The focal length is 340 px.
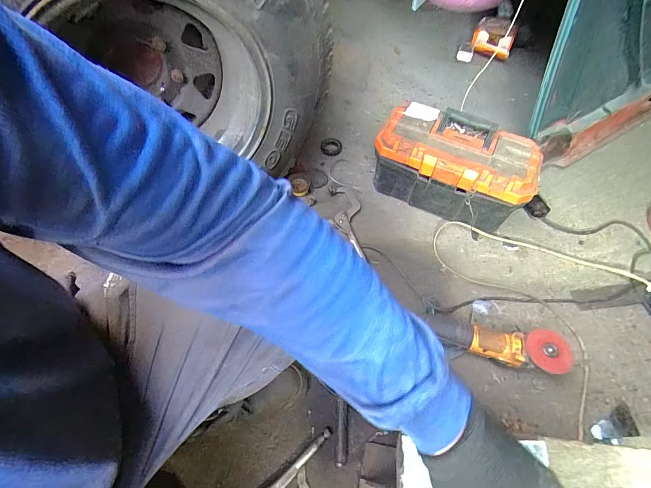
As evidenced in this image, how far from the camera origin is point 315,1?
1.941 ft

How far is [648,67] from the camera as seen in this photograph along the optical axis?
1130mm

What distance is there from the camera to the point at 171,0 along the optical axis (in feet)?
1.62

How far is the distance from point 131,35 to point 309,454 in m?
0.85

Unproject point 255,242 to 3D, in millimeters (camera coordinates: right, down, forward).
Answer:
(-50, -1, 243)

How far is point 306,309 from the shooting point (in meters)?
0.26

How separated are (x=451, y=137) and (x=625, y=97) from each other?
0.80 meters

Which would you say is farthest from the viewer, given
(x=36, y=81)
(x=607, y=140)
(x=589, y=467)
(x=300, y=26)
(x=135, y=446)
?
(x=607, y=140)

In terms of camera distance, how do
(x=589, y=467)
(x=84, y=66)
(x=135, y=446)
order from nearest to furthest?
(x=84, y=66) < (x=135, y=446) < (x=589, y=467)

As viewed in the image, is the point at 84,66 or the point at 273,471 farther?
the point at 273,471

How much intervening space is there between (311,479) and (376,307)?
0.53 m

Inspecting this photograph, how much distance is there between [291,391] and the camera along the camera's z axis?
0.67 m

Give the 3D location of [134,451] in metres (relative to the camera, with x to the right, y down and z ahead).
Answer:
(-0.188, 0.204, 0.336)

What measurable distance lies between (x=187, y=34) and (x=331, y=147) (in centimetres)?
55.8

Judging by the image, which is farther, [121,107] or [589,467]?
[589,467]

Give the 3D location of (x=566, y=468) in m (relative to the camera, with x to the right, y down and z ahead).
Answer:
(0.282, 0.263, 0.401)

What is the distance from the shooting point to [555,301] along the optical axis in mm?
841

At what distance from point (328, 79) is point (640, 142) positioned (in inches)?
48.45

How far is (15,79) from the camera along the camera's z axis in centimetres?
15.8

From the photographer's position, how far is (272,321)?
27.3 cm

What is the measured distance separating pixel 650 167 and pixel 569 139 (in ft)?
1.24

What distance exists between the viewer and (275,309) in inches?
10.30

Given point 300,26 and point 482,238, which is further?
point 482,238
